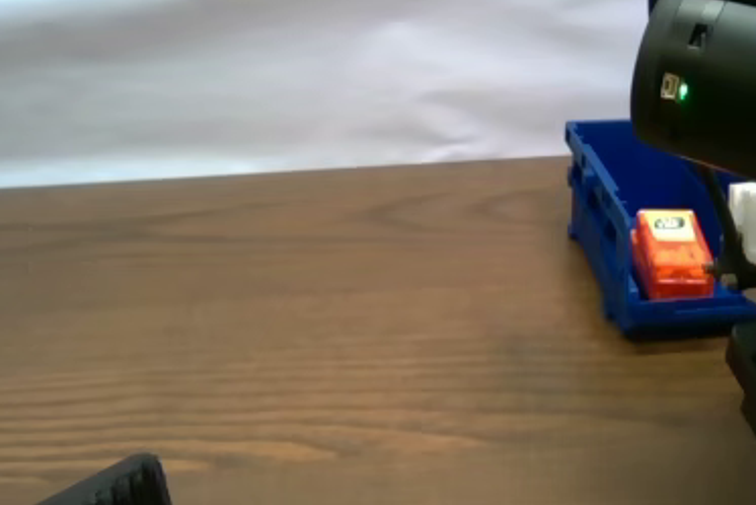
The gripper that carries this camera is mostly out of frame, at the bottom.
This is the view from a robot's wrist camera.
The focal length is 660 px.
am i left of the orange candy
Answer:
Yes
How far is the tray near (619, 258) from the end of the gripper fingers?
Answer:
298 mm
From the fingertips, how far forward (along the gripper axis) is the orange candy?
Answer:
283 mm
